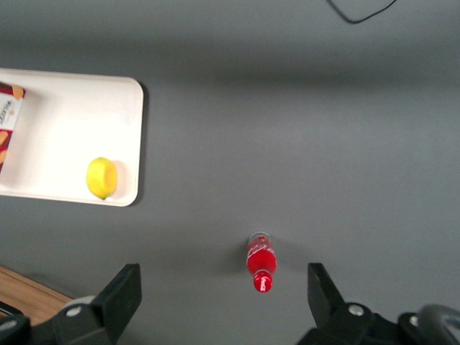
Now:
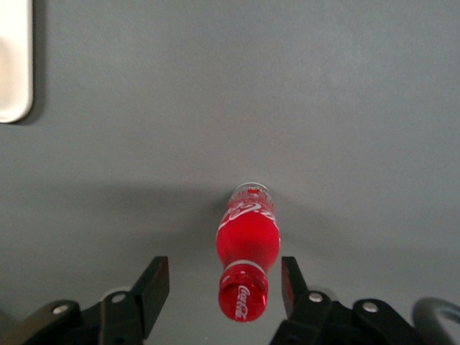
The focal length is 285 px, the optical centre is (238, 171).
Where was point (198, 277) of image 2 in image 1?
[231, 288]
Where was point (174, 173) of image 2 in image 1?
[216, 228]
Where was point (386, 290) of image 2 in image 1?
[339, 290]
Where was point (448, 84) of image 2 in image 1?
[359, 175]
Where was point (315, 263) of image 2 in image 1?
[297, 276]
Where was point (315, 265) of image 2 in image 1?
[297, 277]
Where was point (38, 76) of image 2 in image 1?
[140, 179]
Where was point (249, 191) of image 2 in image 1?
[259, 238]
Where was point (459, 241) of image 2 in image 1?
[376, 259]
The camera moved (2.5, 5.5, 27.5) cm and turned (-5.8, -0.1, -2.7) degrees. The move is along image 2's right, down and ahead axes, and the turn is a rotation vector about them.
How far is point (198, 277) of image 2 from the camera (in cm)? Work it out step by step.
Match in image 1: (231, 288)
Lens distortion: small
Corrected for the turn = (231, 288) rotated by (5.8, 0.1, 2.7) degrees = (227, 255)
Shift in x = 227 - 198 = 29 px
Pixels from centre = 227 - 238 = -11 px
Depth = (focal length · move right - pixels from centre · move ahead) / shift = (285 · 2.5 - (-11) · 27.5) / 29 = (712.5 - (-302.5)) / 29 = 1015 / 29 = 35.0 cm
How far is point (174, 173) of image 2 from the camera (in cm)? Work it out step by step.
Match in image 1: (216, 228)
Lens distortion: small
Corrected for the turn = (216, 228) rotated by (5.8, 0.1, 2.7) degrees = (215, 197)
Shift in x = 215 - 174 = 41 px
Pixels from centre = 215 - 238 = -23 px
Depth = (focal length · move right - pixels from centre · move ahead) / shift = (285 · 2.5 - (-23) · 27.5) / 41 = (712.5 - (-632.5)) / 41 = 1345 / 41 = 32.8 cm
